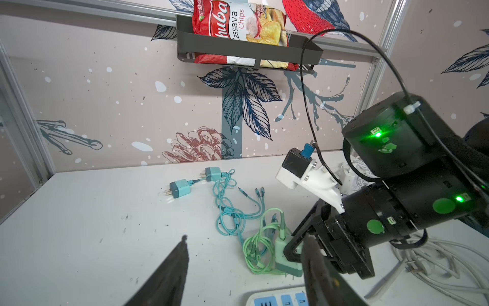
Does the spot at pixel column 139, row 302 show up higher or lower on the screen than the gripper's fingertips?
lower
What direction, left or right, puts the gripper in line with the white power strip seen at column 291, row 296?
right
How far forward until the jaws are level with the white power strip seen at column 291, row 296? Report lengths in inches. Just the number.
3.1
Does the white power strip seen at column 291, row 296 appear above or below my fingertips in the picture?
below
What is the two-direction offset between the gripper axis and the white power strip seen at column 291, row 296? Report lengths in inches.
3.0 to the right, 8.7 down
